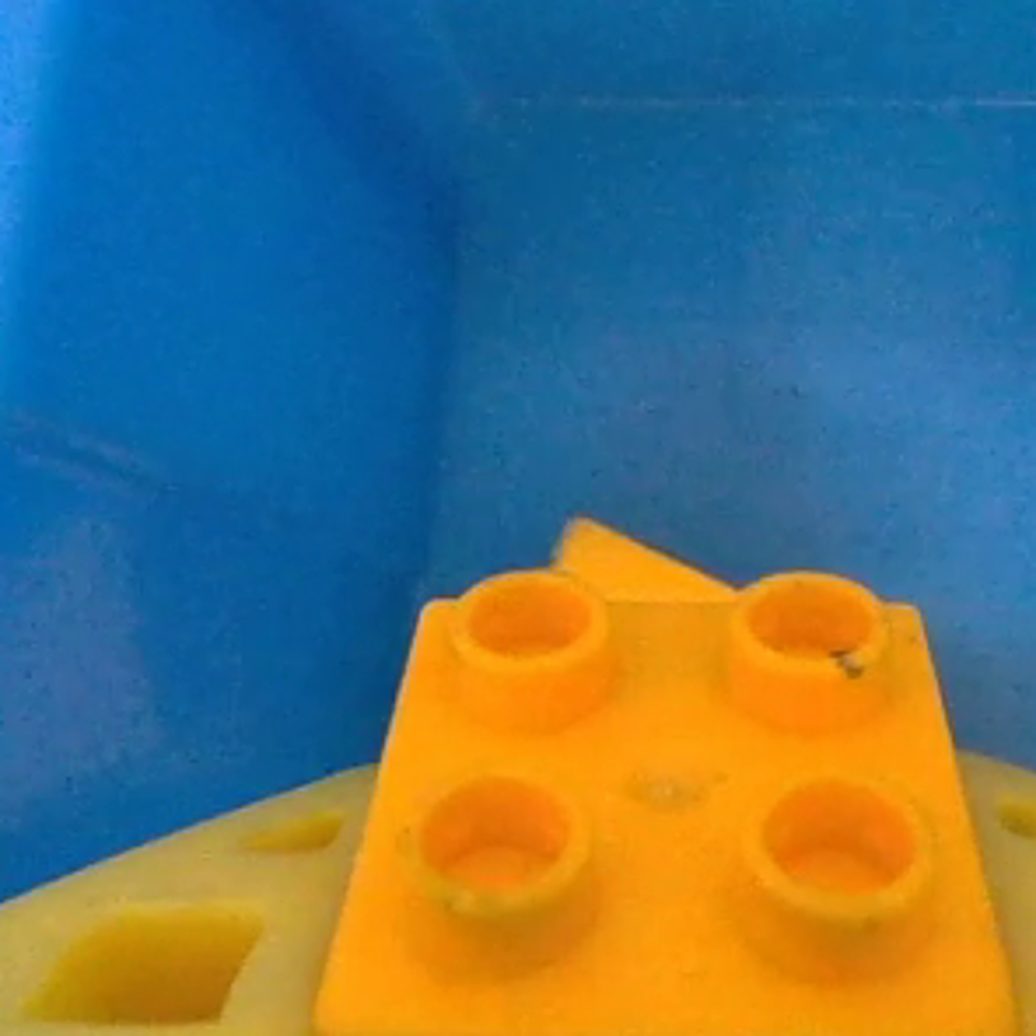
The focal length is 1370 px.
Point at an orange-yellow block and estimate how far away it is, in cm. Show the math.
Position in the image: (666, 901)
Opposite edges: (362, 843), (971, 843)
Apparent size = 971 - 362 = 609 px
Actual size ≈ 3.0 cm
Distance from the camera = focal length × actual size / apparent size = 1370 × 3.0 / 609 = 6.7 cm
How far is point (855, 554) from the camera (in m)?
0.185
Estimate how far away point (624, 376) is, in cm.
19.6
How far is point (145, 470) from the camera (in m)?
0.118
